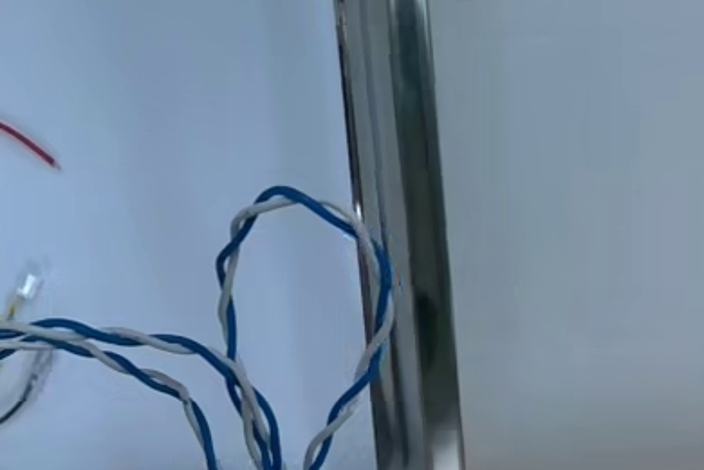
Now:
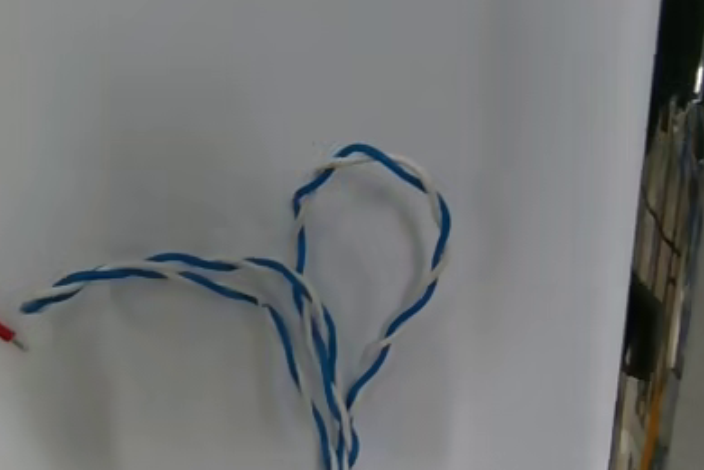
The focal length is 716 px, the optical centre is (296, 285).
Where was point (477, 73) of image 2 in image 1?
[258, 24]
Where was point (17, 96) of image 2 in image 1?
[59, 47]
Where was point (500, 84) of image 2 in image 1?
[269, 28]
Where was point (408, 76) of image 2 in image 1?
[228, 28]
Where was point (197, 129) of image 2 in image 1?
[138, 57]
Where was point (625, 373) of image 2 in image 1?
[350, 163]
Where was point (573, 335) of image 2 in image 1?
[321, 145]
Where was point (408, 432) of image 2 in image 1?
[249, 203]
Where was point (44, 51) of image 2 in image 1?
[71, 27]
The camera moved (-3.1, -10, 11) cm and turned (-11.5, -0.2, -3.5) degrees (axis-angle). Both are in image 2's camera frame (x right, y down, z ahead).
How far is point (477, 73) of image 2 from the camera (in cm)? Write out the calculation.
Match in image 1: (258, 24)
Lens distortion: small
With the camera's turn undone = (258, 24) rotated by (11.5, 0.2, 3.5) degrees = (279, -156)
Shift in y = -156 − 73 = -229 px
Pixels from centre = -156 − 285 = -441 px
Depth = (focal length × move down − pixels from centre × move ahead) / shift = (716 × (-10) − (-441) × 11) / (-229) = (-7160 − (-4851)) / (-229) = -2309 / (-229) = 10.1 cm
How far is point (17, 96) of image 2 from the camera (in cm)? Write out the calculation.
Match in image 1: (59, 47)
Lens distortion: small
With the camera's turn undone = (59, 47) rotated by (11.5, 0.2, 3.5) degrees = (60, -142)
Shift in y = -142 − 96 = -238 px
Pixels from centre = -142 − 285 = -427 px
Depth = (focal length × move down − pixels from centre × move ahead) / shift = (716 × (-10) − (-427) × 11) / (-238) = (-7160 − (-4697)) / (-238) = -2463 / (-238) = 10.3 cm
